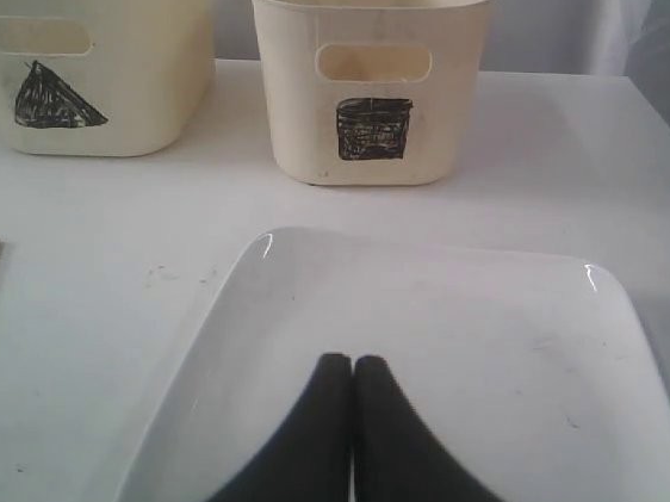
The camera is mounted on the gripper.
Checking: how far is the surface at <421, 313> from my camera right now? Reply in plain English.
Answer: It's about 15 in away.
Camera-to-surface at <528, 469> range? Reply in plain English.
Answer: Roughly 11 in from the viewpoint.
How far into the scene is the surface at <627, 266>, counting from the camera? Reply in plain English.
Answer: Roughly 16 in.
Looking at this photo, what's the depth of the surface at <543, 493>? Reply in plain English.
Answer: I'd say 11 in.
